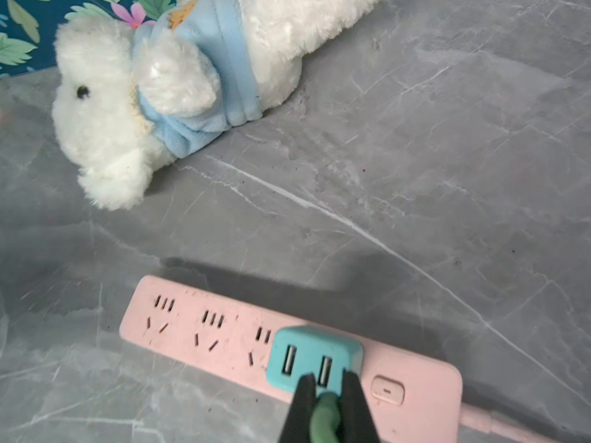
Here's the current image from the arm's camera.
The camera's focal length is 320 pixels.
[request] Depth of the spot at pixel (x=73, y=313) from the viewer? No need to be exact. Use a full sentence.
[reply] The depth of the spot at pixel (x=73, y=313) is 30 cm.
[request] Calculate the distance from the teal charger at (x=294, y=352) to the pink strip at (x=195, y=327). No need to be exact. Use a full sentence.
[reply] In the real scene, the teal charger at (x=294, y=352) and the pink strip at (x=195, y=327) are separated by 9 cm, point to point.
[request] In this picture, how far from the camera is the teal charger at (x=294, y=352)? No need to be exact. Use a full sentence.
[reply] Seen from the camera, the teal charger at (x=294, y=352) lies at a depth of 16 cm.
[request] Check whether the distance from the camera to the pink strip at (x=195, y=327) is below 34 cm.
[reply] yes
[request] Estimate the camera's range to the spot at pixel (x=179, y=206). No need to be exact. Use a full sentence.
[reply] The distance from the camera to the spot at pixel (x=179, y=206) is 30 cm.
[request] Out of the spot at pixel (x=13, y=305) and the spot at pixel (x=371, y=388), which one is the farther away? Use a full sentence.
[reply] Out of the spot at pixel (x=13, y=305) and the spot at pixel (x=371, y=388), the one further from the camera is the spot at pixel (x=13, y=305).
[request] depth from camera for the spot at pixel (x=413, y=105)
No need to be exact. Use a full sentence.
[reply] From the viewpoint of this photo, the spot at pixel (x=413, y=105) is 27 cm away.
